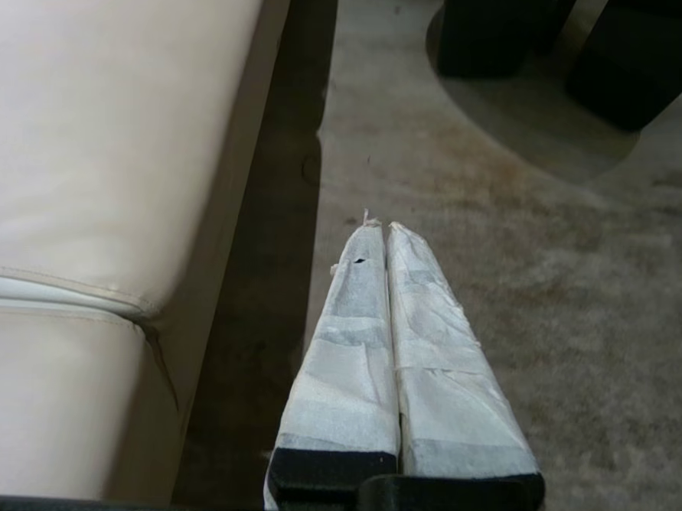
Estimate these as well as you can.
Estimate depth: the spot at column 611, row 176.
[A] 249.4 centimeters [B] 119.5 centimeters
B

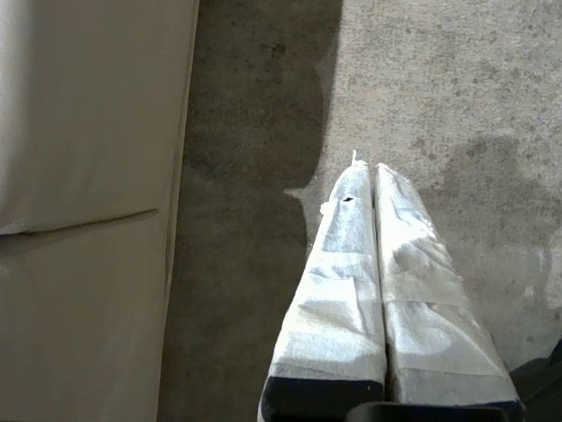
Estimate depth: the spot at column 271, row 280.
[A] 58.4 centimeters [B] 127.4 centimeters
A

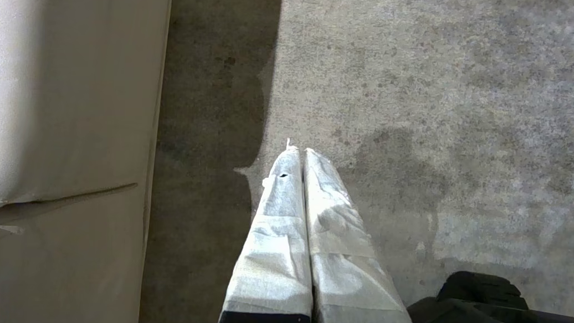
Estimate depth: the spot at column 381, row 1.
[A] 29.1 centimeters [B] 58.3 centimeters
B

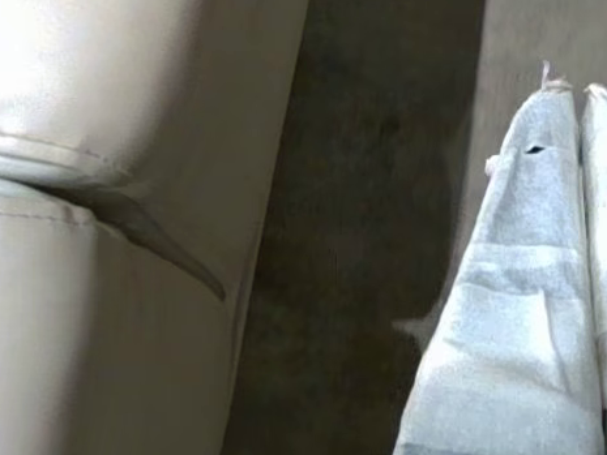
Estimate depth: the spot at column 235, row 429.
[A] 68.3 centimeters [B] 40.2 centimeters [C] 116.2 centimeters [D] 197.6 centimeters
A

